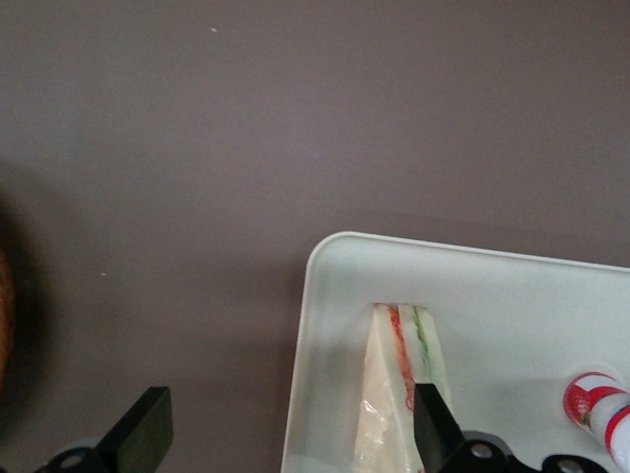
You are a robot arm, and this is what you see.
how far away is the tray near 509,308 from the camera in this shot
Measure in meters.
0.339 m

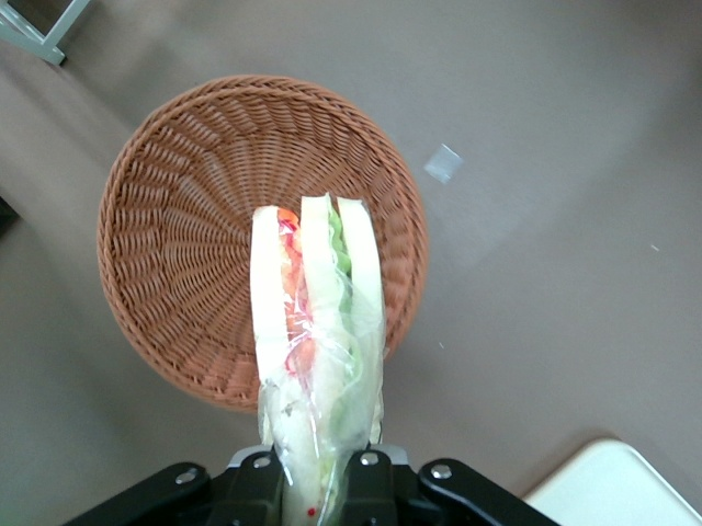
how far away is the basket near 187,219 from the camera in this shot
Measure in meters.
0.412 m

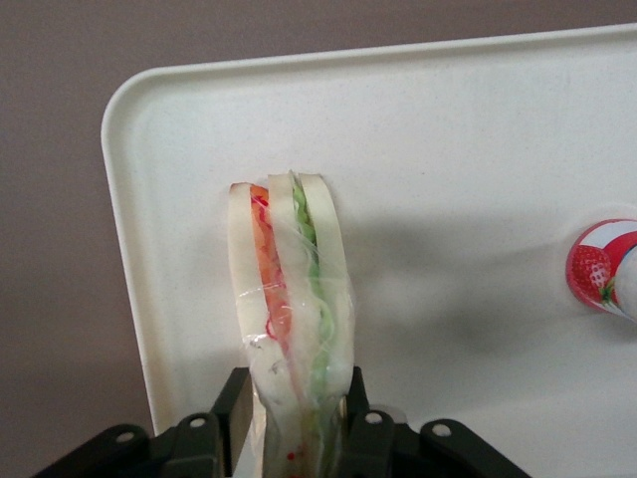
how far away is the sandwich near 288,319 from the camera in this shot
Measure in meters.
0.141 m

